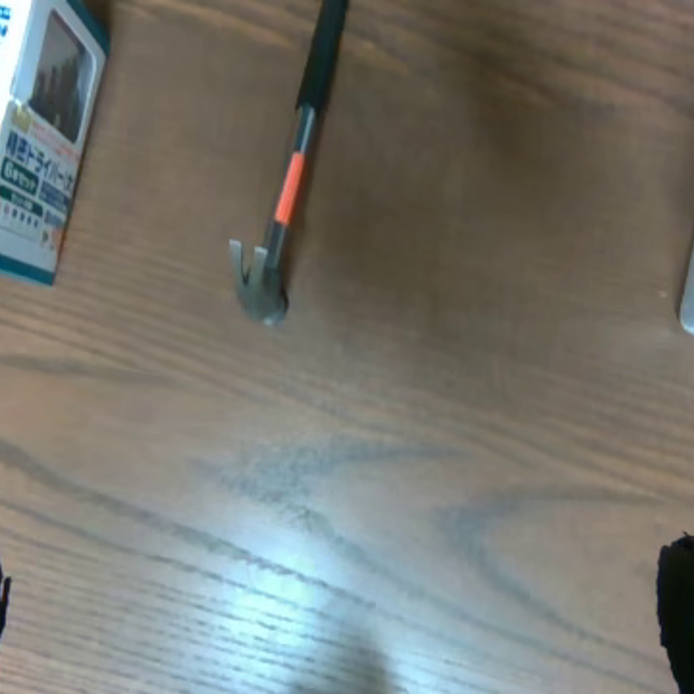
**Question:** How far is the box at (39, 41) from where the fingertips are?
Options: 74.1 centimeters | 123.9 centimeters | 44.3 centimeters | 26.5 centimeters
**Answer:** 26.5 centimeters

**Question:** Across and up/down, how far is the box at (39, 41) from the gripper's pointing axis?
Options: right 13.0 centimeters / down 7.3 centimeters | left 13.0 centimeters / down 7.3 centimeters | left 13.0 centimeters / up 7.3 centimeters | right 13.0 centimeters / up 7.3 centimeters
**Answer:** left 13.0 centimeters / up 7.3 centimeters

